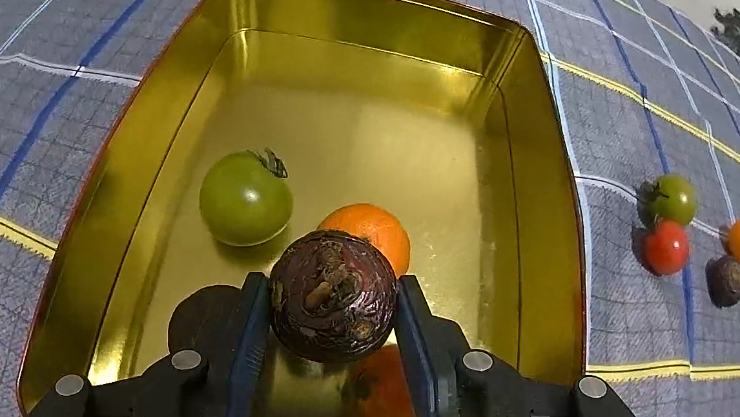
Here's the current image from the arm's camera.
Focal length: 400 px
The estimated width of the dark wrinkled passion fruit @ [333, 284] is 35 millimeters.
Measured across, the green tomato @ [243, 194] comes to 35 millimeters.
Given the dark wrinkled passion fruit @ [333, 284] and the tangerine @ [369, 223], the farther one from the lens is the tangerine.
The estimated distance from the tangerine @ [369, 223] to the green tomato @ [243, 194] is 47 millimeters.
